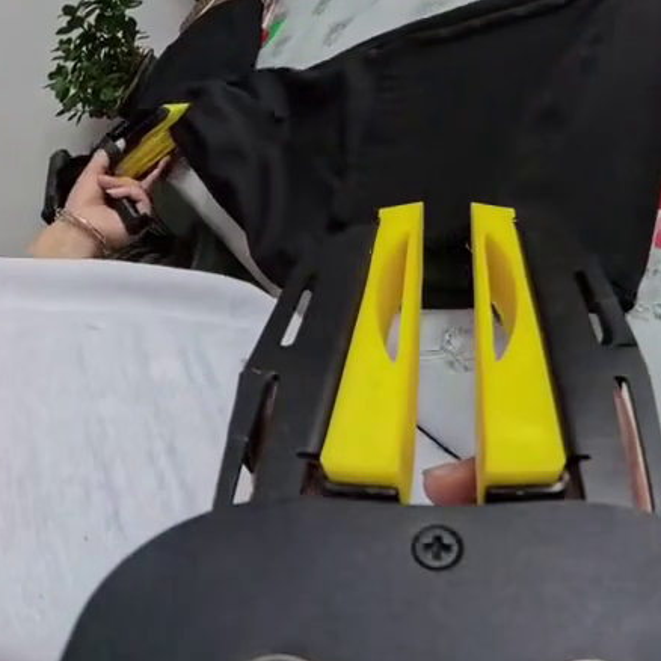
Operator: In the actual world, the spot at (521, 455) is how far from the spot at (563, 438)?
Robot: approximately 0.8 centimetres
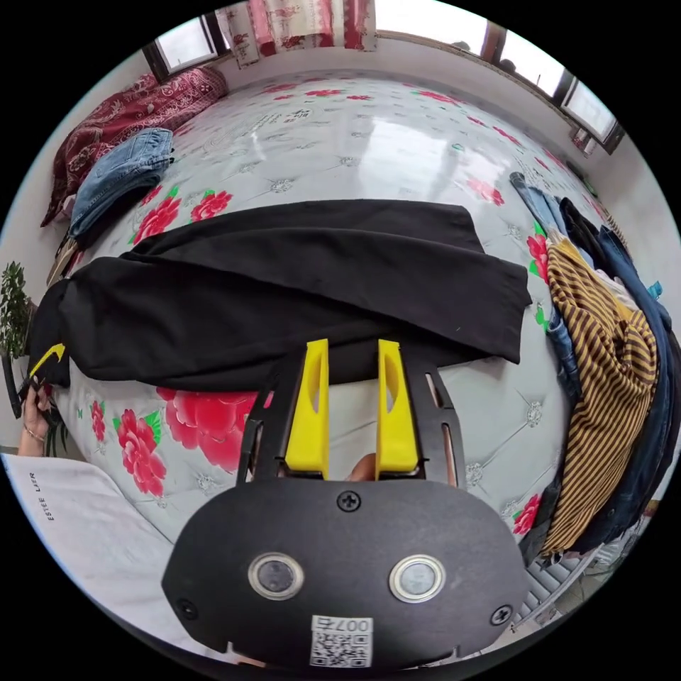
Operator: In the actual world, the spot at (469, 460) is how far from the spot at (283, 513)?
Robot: approximately 23.7 centimetres
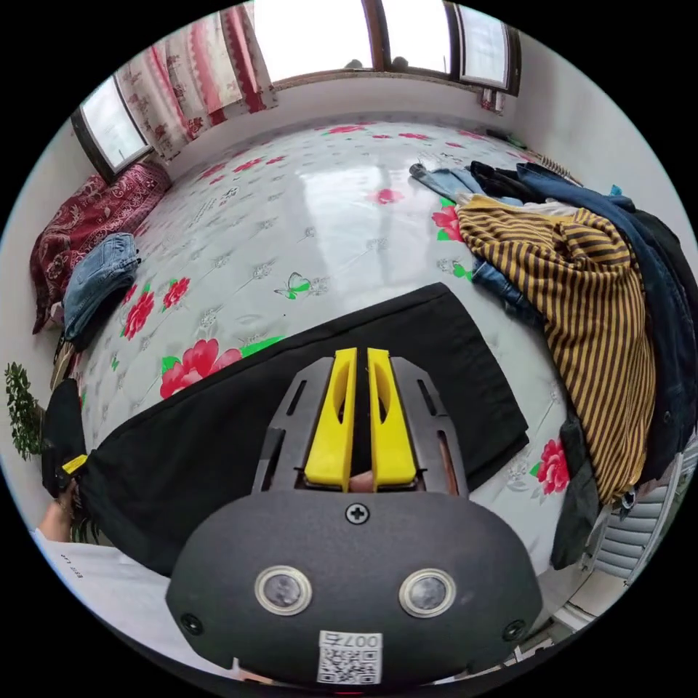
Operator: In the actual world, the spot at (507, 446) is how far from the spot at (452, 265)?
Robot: approximately 27.7 centimetres
